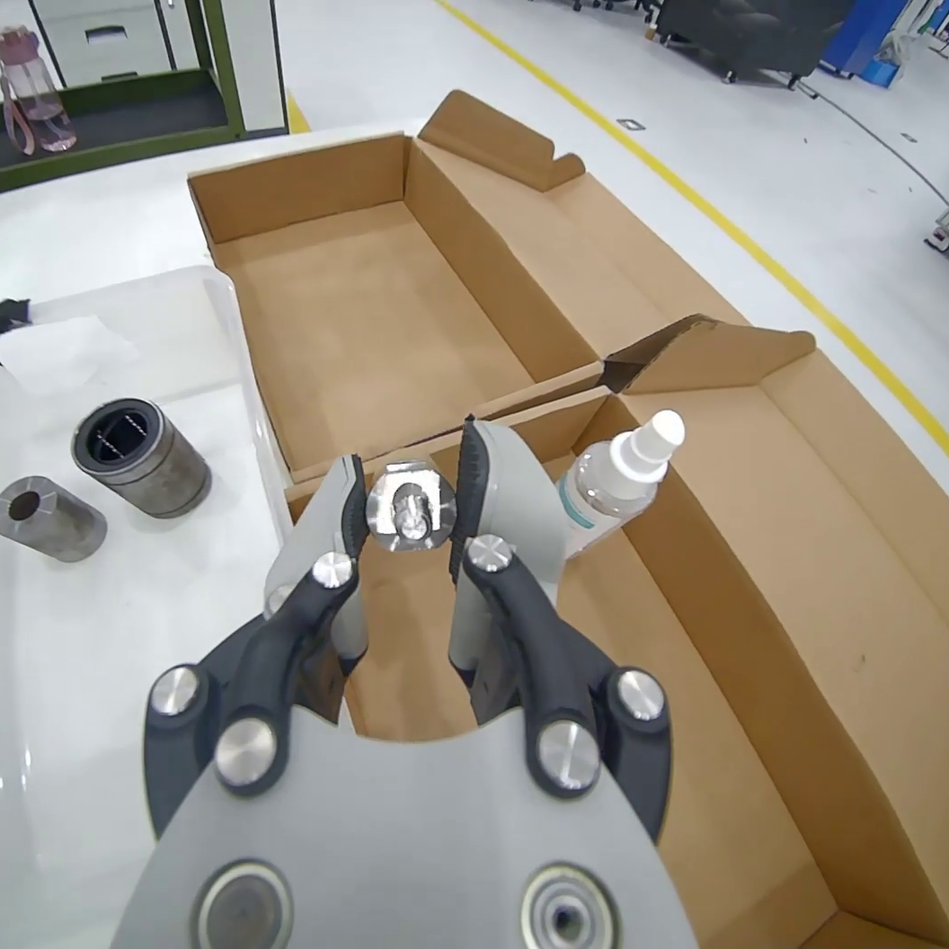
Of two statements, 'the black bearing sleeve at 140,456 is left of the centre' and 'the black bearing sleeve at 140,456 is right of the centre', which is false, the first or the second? The second.
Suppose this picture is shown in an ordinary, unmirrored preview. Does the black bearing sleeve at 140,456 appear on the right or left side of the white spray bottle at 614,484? Left.
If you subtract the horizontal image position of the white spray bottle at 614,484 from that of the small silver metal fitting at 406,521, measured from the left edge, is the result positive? No.
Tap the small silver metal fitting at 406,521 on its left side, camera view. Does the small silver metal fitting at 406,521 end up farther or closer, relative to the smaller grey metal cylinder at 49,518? Farther.
